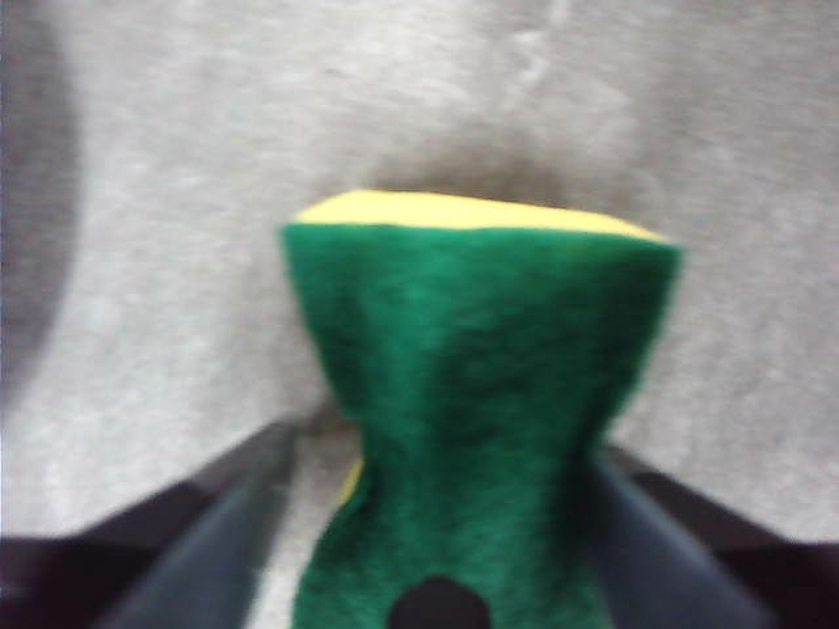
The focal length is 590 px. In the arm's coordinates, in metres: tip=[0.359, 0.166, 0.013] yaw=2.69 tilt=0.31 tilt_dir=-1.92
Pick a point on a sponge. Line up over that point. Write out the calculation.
Sponge: at (481, 328)
Where the gripper would land: (429, 426)
Offset right in the picture ≈ 0.010 m
Offset up in the picture ≈ 0.025 m
Picture right, in the arm's axes = (cos(yaw), sin(yaw)) = (cos(2.69), sin(2.69)) = (-0.900, 0.436)
Picture up, in the arm's axes = (-sin(yaw), cos(yaw)) = (-0.436, -0.900)
Move = offset right · picture right + offset up · picture up = 0.010 · (-0.900, 0.436) + 0.025 · (-0.436, -0.900) = (-0.020, -0.018) m
Target = tip + move = (0.359, 0.166) + (-0.020, -0.018) = (0.339, 0.148) m
Distance to move = √((-0.020)² + (-0.018)²) = 0.027 m
Lined up before moving (within 0.02 m)? 0.027 ≥ 0.02, so no
